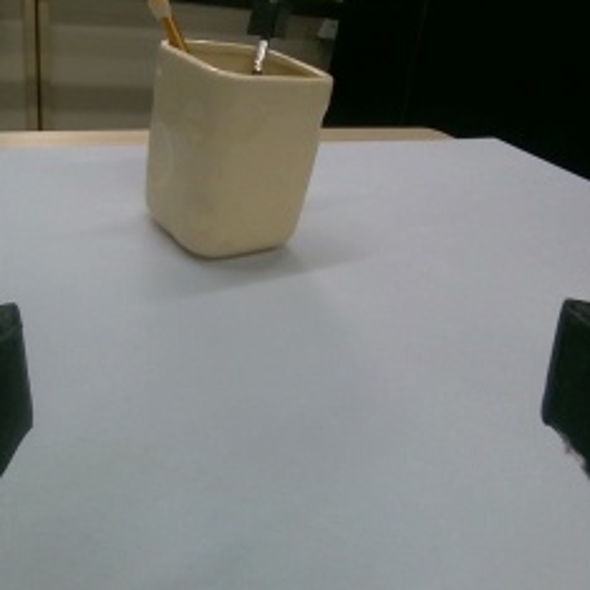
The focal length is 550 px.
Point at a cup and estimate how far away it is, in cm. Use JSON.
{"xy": [235, 147], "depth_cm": 28.8}
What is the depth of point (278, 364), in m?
0.263
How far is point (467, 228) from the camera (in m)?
0.445
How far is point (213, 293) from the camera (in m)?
0.304
